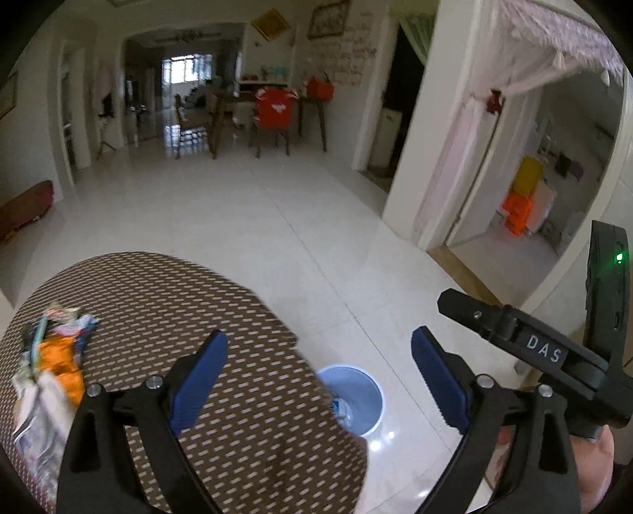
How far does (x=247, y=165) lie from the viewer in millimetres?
2325

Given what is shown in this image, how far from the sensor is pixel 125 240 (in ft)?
4.182

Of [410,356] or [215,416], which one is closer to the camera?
[215,416]

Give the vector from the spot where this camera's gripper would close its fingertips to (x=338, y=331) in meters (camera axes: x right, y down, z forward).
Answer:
(0.093, 0.275, 0.958)

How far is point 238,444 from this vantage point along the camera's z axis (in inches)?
6.33

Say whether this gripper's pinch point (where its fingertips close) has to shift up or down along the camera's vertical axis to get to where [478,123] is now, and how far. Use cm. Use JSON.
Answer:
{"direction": "up", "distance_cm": 84.6}

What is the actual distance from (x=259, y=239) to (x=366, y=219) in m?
0.851

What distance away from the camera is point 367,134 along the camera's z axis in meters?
2.365

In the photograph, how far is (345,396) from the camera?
787 mm

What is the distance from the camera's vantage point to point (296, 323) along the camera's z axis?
3.561 feet

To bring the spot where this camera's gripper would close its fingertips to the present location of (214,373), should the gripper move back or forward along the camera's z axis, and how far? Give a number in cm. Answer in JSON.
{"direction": "back", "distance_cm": 4.1}

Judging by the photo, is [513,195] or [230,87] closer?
[513,195]

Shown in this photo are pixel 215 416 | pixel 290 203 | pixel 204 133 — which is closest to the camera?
pixel 215 416

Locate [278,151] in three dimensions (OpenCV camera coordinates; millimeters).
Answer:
(-498, -1388, 2752)

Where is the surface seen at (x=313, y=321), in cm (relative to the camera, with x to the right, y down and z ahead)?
(-2.6, 26.4, 110.7)

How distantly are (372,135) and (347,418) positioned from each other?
263.5 cm

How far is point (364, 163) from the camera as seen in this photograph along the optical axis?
2620 millimetres

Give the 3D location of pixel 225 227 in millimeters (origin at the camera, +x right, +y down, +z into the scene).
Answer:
(-613, -244, 1513)

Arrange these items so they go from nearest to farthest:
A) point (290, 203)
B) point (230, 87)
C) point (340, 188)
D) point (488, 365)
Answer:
point (488, 365), point (290, 203), point (340, 188), point (230, 87)

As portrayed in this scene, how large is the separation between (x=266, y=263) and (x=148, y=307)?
3.597 ft

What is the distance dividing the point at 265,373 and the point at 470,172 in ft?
5.480

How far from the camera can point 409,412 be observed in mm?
826

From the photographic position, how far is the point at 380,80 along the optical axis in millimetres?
1919

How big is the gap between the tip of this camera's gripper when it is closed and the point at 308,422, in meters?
0.126

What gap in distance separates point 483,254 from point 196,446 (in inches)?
91.65

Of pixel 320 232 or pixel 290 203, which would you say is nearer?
pixel 320 232

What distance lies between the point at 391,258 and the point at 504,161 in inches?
49.85
